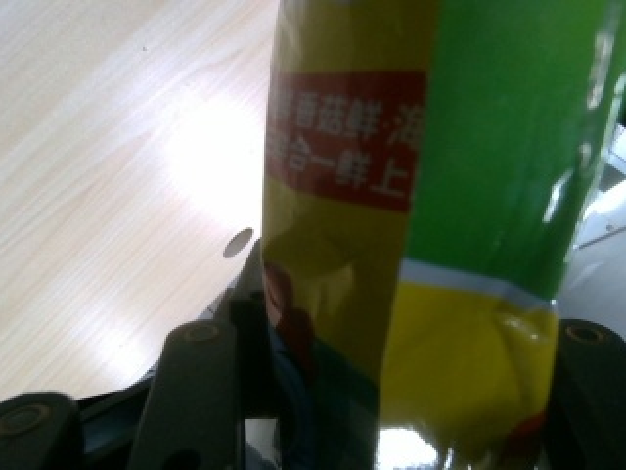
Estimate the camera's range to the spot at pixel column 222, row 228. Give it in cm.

55.6

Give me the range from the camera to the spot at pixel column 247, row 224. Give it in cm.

61.0

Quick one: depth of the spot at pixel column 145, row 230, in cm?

42.0

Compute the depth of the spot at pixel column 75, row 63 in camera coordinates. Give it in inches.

9.3

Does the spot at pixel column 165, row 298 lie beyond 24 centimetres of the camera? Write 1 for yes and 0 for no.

1

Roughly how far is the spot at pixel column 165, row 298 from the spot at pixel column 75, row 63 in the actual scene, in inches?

15.8

